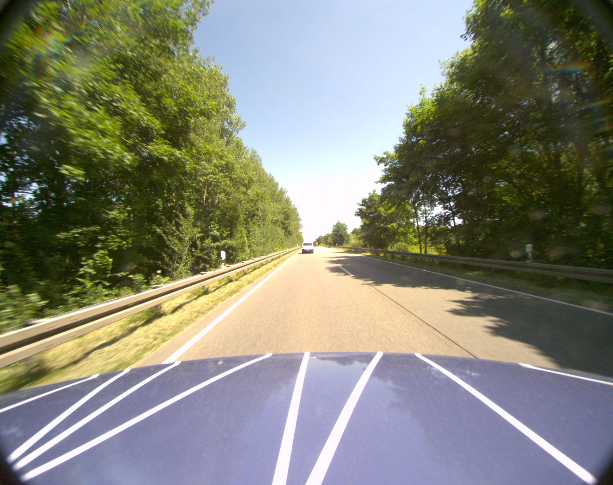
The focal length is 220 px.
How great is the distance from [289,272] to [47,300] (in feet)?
29.1

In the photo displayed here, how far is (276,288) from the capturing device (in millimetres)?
8000

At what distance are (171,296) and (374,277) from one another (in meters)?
8.00

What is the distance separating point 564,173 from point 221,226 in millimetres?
18157

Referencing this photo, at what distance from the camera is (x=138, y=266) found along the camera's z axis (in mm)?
7529

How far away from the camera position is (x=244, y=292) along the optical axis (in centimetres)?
755

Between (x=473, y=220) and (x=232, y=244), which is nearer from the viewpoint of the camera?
(x=473, y=220)

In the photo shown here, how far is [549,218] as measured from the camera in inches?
327

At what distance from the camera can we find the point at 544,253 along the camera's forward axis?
28.8ft

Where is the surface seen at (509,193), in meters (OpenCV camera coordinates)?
(13.18, -3.33, 14.06)

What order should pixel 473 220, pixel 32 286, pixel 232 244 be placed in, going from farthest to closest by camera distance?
pixel 232 244, pixel 473 220, pixel 32 286

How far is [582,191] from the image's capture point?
8.47 metres

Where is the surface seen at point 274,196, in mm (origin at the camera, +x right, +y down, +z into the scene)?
(-7164, -10528, 46811)

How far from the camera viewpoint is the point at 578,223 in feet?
26.9

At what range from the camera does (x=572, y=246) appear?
769 centimetres

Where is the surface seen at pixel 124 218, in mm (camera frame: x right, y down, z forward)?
(-5908, -841, 6945)

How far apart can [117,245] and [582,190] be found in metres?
17.0

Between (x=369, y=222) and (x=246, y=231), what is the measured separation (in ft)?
56.6

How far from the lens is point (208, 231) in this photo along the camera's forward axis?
518 inches

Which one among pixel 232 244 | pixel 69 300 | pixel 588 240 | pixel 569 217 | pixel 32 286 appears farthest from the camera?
pixel 232 244

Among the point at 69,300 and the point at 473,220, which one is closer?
the point at 69,300

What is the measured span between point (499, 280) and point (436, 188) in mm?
10028

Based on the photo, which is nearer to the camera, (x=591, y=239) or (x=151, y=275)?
(x=591, y=239)
